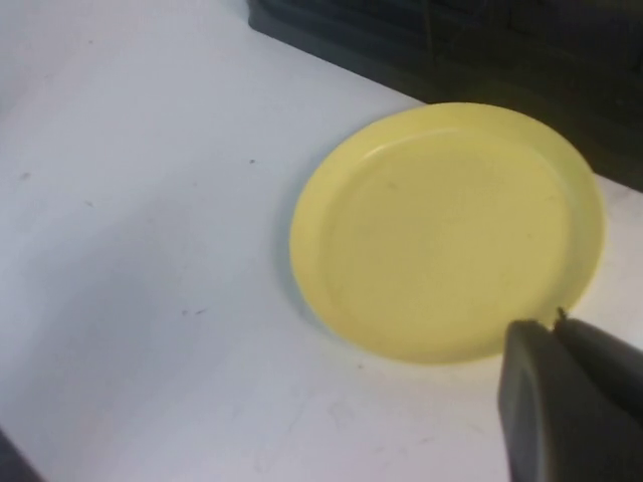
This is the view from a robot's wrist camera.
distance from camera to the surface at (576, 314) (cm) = 34.8
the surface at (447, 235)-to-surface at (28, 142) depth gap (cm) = 15.2
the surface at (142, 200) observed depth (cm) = 47.3
